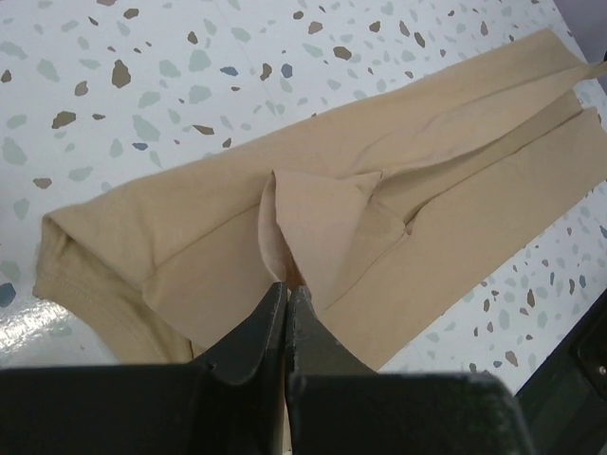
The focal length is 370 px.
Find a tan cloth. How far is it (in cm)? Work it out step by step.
Location: (391, 199)
Opposite edges: (298, 123), (385, 360)
Size in the image = √((385 - 298)² + (360 - 123)²) = 252 px
Physical size ≈ 23.5 cm
Depth = focal length × physical size / size in the image = 370 × 23.5 / 252 = 34.5 cm
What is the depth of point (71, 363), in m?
0.253
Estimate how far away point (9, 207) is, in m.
0.257
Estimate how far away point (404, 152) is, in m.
0.381
